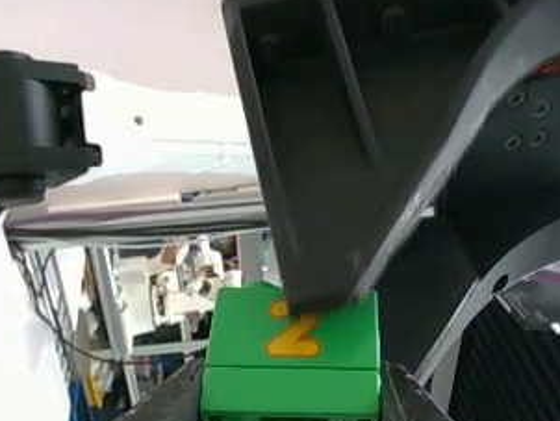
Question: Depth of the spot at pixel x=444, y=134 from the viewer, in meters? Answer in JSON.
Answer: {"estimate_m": 0.148}

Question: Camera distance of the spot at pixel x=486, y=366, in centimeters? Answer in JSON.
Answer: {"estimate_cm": 572.7}

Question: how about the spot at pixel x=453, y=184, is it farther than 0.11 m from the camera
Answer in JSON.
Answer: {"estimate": true}

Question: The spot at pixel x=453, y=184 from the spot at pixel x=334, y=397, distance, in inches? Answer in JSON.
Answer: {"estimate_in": 4.6}

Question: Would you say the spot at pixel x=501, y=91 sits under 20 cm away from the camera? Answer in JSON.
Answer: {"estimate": true}

